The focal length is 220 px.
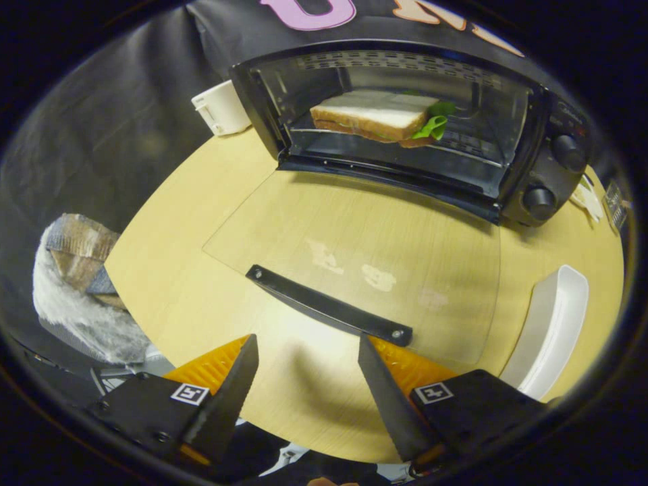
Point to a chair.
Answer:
(80, 284)

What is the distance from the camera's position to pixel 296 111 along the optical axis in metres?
0.235

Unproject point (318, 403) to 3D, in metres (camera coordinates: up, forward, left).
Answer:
(-0.170, 0.152, 0.003)

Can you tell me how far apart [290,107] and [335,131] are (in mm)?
88

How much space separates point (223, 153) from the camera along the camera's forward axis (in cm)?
39.5

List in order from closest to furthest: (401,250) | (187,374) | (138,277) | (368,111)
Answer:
(187,374)
(368,111)
(401,250)
(138,277)

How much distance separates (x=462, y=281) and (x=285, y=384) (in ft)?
0.666

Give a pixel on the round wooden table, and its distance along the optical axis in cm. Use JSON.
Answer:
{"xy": [182, 269], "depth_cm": 26.8}

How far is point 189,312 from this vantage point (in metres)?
0.231

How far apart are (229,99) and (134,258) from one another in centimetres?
43.5

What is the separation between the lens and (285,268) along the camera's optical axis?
22.9cm

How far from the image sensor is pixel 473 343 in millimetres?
145

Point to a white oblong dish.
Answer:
(553, 331)

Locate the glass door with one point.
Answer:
[350, 256]

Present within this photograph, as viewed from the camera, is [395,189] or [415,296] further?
[395,189]

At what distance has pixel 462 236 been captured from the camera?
7.83 inches

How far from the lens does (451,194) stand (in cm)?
19.7

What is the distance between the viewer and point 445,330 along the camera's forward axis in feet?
0.525

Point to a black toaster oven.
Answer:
(543, 158)

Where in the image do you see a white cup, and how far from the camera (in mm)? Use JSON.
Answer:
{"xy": [221, 108], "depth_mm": 362}

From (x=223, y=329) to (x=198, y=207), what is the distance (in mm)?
234

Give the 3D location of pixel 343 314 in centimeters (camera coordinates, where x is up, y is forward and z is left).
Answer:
(-7.0, 18.0, -1.7)

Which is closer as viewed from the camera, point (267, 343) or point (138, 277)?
point (267, 343)
